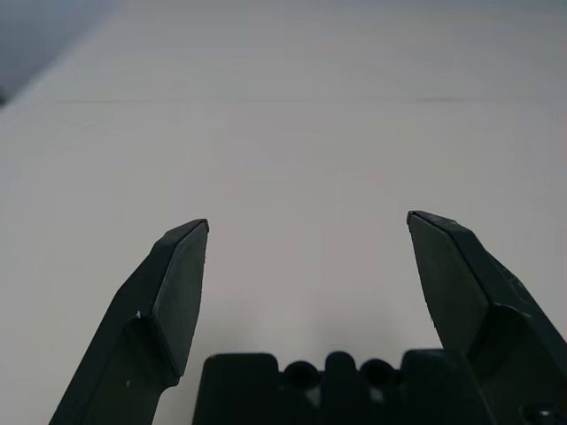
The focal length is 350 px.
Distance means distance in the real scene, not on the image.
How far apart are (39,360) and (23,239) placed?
9.9 cm

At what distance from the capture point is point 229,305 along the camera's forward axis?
0.21 meters

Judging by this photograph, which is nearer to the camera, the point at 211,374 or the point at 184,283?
the point at 211,374

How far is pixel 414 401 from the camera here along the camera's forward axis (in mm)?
60

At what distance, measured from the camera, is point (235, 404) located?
0.199 ft

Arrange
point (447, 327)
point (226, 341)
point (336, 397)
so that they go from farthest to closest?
point (226, 341), point (447, 327), point (336, 397)

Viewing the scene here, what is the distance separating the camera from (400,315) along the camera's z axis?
0.21 metres

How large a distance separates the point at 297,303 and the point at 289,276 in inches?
0.81

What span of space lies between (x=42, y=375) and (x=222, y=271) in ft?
0.35

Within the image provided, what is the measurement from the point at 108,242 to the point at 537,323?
0.791ft

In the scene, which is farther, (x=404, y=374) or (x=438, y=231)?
(x=438, y=231)

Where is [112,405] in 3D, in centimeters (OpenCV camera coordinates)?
(-3.4, 3.8, 6.9)

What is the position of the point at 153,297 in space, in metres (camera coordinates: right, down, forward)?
(-0.031, 0.019, 0.082)

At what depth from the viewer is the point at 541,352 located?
69 millimetres

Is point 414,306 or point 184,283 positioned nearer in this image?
point 184,283

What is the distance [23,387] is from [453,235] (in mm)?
201

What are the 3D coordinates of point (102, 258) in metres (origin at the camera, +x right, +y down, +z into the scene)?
(-0.120, 0.029, 0.228)

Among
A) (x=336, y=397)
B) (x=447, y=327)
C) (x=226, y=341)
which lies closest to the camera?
(x=336, y=397)

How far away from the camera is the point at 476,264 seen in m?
0.09

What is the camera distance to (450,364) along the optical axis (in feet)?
0.22

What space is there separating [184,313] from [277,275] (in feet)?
0.44

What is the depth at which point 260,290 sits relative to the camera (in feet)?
0.72

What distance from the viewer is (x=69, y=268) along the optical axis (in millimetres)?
220
